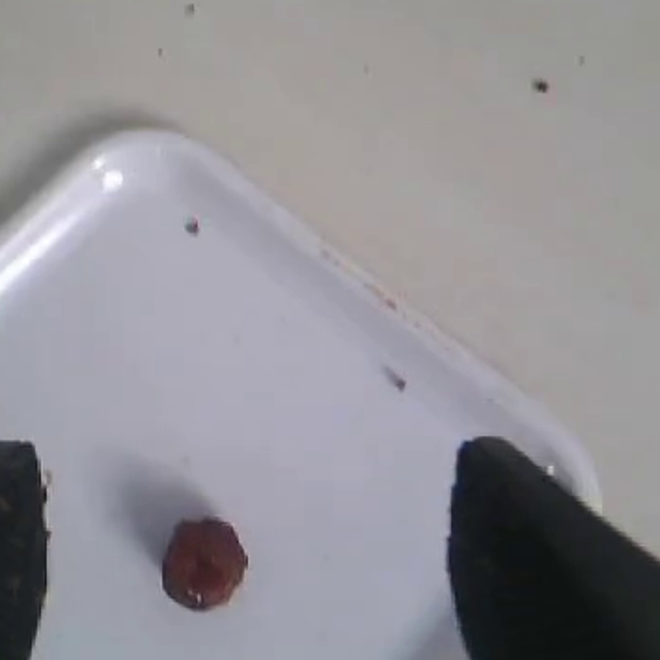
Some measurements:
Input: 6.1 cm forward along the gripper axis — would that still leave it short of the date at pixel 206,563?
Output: yep
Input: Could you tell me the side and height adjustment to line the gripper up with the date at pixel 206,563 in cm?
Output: 1.0 cm to the left and 8.8 cm down should do it.
